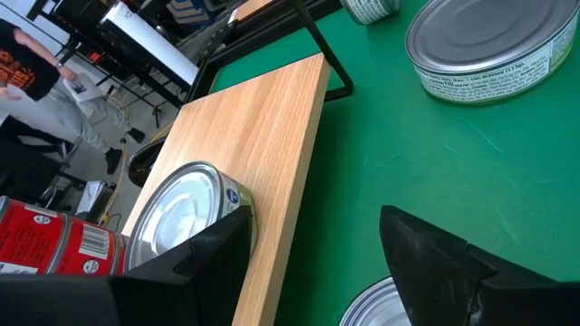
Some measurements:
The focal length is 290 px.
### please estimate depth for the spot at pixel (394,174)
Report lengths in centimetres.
It's 19.1 centimetres away.

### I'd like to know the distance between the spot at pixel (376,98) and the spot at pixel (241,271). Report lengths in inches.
It's about 7.4 inches.

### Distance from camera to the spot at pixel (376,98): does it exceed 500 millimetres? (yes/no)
no

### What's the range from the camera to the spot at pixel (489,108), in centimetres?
The depth is 17.5 centimetres.

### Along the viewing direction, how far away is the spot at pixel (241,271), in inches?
I'd estimate 3.4 inches.

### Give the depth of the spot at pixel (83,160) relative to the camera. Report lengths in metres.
About 3.449 metres from the camera.

